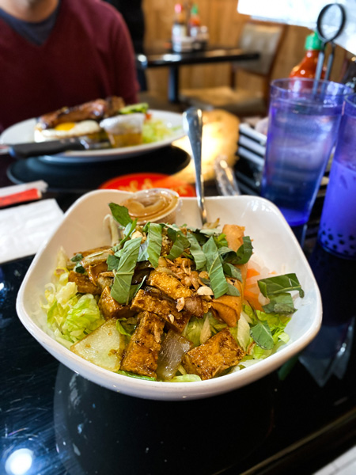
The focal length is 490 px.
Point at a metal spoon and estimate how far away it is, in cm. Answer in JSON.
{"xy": [196, 150], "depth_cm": 44.5}
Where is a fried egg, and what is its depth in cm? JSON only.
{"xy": [69, 131], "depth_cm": 59.8}
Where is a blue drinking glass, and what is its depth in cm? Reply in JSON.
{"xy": [299, 142], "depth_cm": 41.0}
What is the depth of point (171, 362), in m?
0.288
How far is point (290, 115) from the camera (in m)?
0.405
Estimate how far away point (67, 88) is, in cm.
78.2
